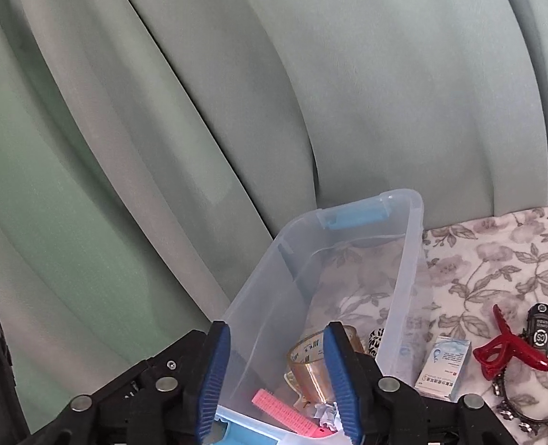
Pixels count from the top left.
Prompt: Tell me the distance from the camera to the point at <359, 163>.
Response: 422 millimetres

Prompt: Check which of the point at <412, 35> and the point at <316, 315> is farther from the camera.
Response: The point at <316, 315>

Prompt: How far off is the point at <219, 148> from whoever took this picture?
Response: 426 millimetres

